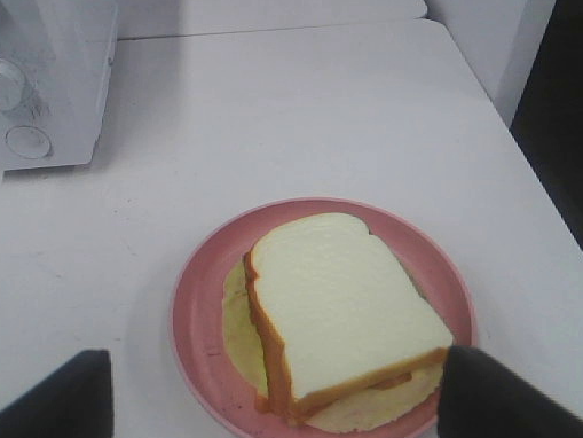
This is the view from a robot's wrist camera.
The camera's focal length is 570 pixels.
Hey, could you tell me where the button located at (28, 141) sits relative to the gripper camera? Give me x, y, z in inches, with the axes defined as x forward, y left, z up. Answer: [19.5, 8.4, 3.3]
